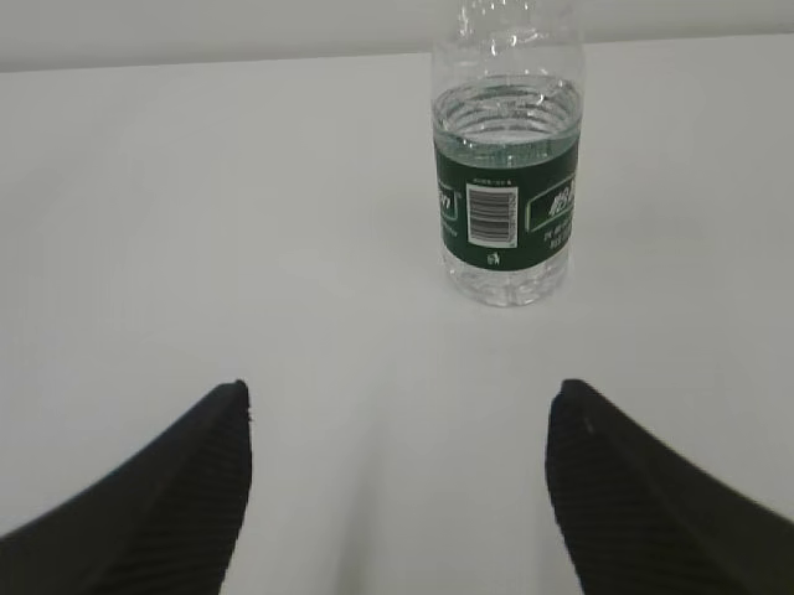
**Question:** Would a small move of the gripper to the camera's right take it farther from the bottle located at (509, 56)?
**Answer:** No

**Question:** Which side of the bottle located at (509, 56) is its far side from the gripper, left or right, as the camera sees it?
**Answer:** Right

